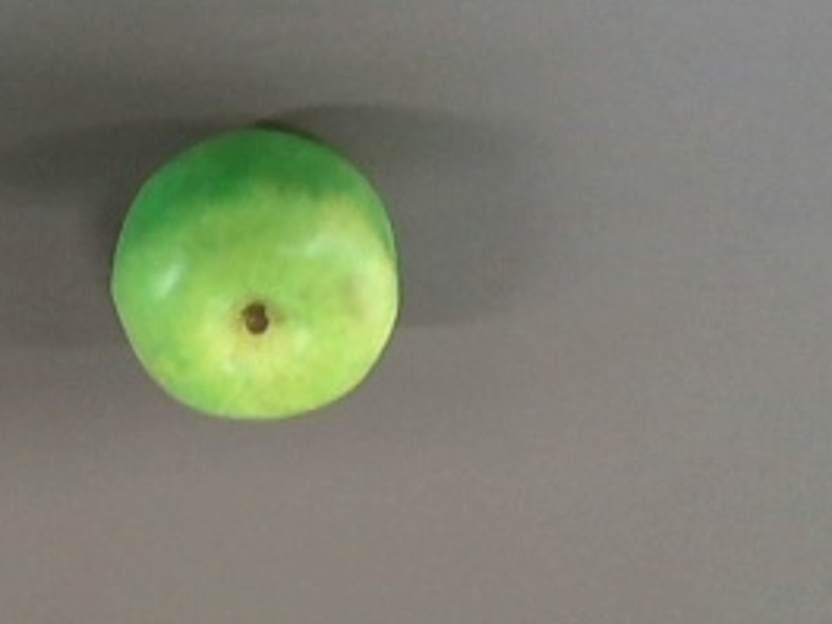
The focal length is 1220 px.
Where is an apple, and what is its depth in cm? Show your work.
Pixel: (260, 294)
Edges: (255, 127), (255, 417)
Size in pixels = 417 − 127 = 290 px
Actual size ≈ 8.2 cm
Distance from the camera = focal length × actual size / size in pixels = 1220 × 8.2 / 290 = 34.5 cm
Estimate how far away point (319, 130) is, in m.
0.37
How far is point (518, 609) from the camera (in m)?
0.46
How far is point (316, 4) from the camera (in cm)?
35.4
